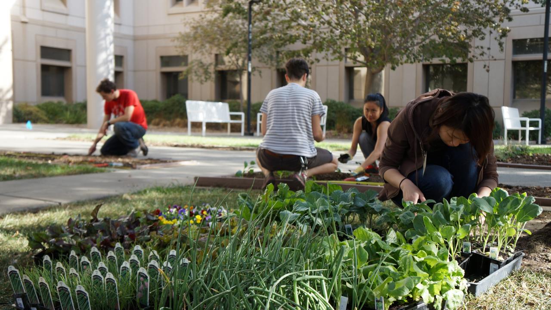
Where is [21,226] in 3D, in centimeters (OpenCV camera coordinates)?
(-190, 54, 396)

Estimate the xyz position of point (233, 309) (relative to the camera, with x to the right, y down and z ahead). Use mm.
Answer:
(-126, 459, 1567)

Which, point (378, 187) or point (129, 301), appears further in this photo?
point (378, 187)

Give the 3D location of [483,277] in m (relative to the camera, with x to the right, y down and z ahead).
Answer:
(1.01, 0.59, 2.56)

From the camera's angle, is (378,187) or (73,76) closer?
(378,187)

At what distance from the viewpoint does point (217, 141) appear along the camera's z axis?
13.6m

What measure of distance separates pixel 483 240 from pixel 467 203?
640mm

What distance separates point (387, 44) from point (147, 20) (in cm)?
1619

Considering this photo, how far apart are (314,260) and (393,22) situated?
1400cm

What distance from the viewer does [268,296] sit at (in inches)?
57.5

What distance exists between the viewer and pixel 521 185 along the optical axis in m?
5.79

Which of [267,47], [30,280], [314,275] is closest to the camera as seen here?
[314,275]

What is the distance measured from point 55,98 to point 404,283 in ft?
88.6

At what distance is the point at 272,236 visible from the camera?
246 centimetres

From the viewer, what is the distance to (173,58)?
88.6ft

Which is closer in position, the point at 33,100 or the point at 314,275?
the point at 314,275

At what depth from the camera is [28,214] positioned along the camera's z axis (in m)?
4.41

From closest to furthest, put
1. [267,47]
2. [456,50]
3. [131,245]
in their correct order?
1. [131,245]
2. [456,50]
3. [267,47]

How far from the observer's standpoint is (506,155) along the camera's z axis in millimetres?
8836

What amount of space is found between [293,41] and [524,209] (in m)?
15.4

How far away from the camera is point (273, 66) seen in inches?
913

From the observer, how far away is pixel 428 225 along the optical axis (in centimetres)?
223

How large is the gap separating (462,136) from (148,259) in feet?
5.73
